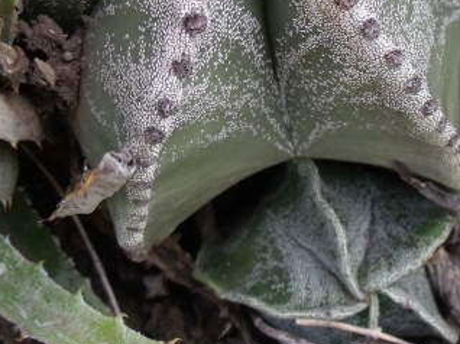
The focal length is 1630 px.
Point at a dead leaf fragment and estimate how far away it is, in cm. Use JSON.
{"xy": [96, 185], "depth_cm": 34.8}
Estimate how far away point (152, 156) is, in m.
0.343
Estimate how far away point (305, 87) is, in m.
0.362
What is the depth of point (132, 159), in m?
0.344
